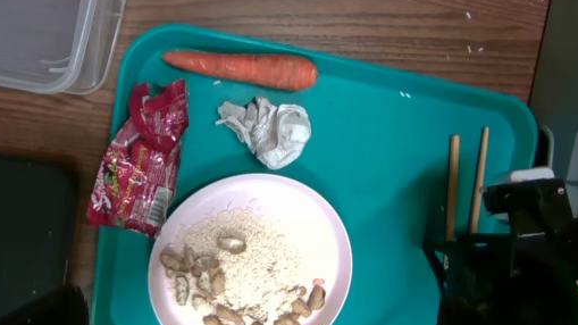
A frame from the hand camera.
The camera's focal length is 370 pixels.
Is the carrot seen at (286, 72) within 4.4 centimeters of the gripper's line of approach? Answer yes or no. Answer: yes
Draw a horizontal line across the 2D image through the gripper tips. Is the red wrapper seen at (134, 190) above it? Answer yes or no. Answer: yes
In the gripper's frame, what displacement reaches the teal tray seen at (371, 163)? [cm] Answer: 10.6 centimeters to the right, 7.7 centimeters down, 25.9 centimeters forward
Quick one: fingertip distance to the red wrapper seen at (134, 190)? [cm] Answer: 23.2 centimeters
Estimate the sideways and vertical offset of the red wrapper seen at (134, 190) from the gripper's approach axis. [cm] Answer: 10.5 centimeters to the left, 7.2 centimeters down
